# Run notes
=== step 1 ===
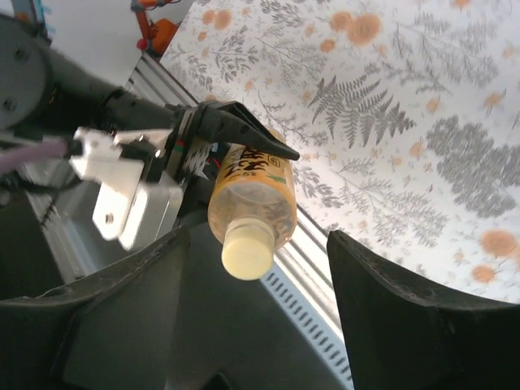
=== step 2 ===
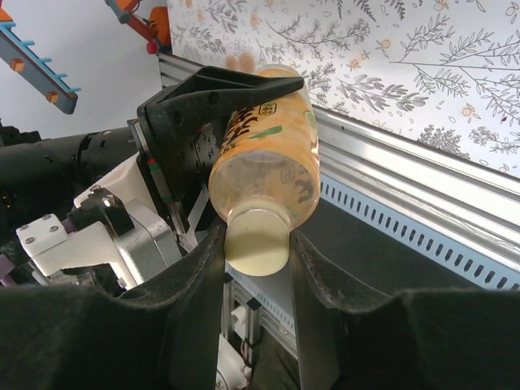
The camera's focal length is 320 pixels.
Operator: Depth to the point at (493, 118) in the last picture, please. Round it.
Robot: 29 cm
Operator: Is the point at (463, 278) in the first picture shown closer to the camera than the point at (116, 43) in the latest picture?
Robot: yes
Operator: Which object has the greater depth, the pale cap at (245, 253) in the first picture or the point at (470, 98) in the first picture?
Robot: the point at (470, 98) in the first picture
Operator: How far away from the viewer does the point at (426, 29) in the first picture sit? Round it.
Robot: 41 cm
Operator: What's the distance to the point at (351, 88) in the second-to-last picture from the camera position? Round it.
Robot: 46 cm
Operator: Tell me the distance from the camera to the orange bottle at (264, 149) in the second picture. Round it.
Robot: 16 cm
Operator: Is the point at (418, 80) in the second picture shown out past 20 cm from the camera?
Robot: yes
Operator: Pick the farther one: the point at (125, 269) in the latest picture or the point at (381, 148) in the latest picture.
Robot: the point at (381, 148) in the latest picture
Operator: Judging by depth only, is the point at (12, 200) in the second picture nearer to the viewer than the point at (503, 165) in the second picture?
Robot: yes
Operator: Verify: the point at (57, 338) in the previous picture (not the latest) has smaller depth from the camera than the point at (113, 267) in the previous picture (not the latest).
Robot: yes
